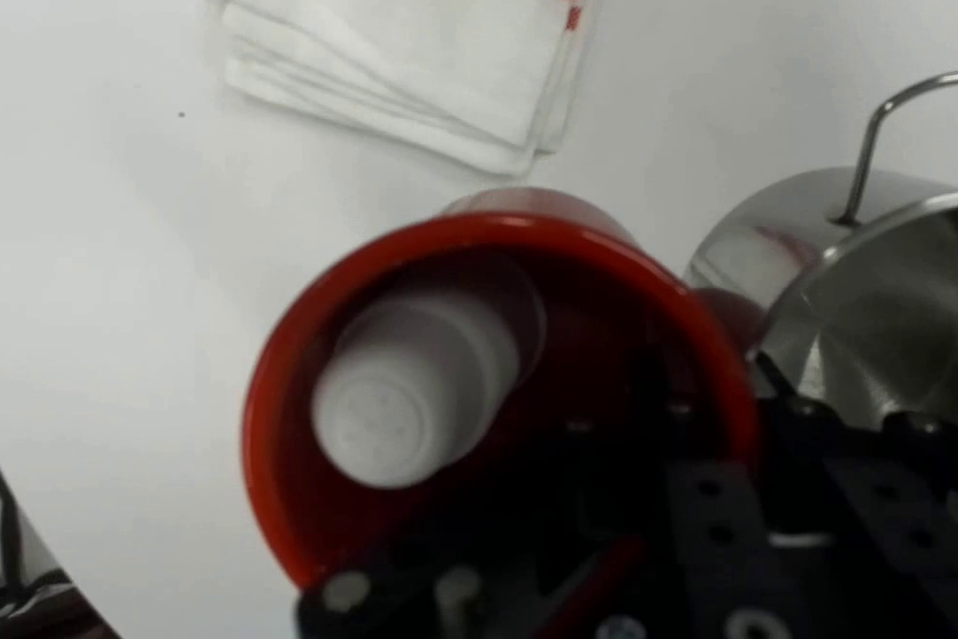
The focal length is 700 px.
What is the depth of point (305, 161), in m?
0.342
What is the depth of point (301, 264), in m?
0.364
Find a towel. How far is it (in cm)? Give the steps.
Pixel: (429, 47)
Opposite edges: (225, 64), (578, 64)
Apparent size = 578 - 225 = 353 px
Real size ~ 15.6 cm
Distance = focal length * real size / apparent size = 700 * 15.6 / 353 = 30.9 cm
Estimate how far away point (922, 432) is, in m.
0.122
